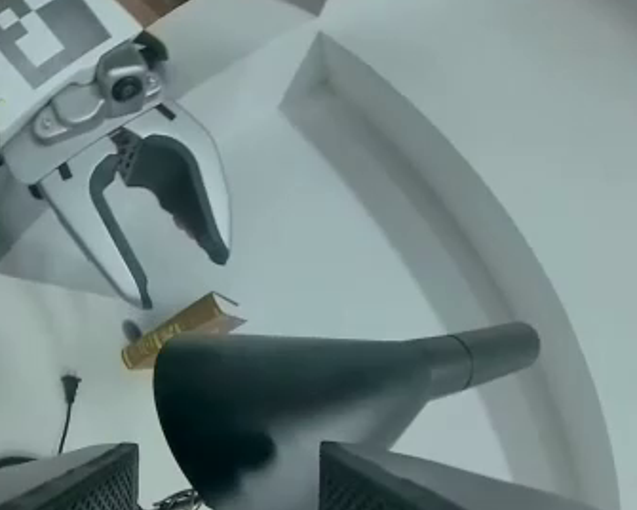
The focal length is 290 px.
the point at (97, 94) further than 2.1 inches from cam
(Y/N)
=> Y
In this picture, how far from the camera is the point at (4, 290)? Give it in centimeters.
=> It's roughly 24.8 centimeters from the lens.
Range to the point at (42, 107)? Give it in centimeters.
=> Estimated at 9.9 centimeters.
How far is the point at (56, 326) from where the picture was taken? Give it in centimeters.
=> 31.5 centimeters or so.
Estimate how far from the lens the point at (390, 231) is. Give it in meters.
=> Roughly 0.638 meters.
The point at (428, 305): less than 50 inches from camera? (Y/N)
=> Y
